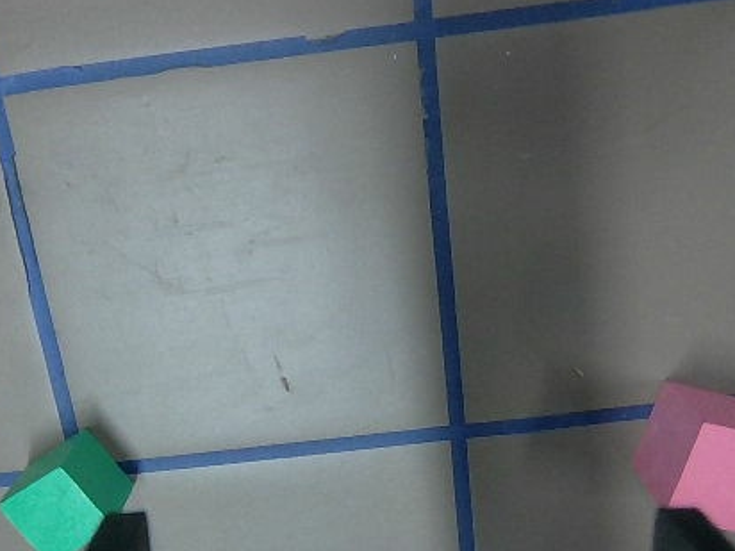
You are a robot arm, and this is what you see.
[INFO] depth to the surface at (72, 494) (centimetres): 46.1
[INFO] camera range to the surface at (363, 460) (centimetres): 51.8
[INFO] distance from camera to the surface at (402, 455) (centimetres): 51.7
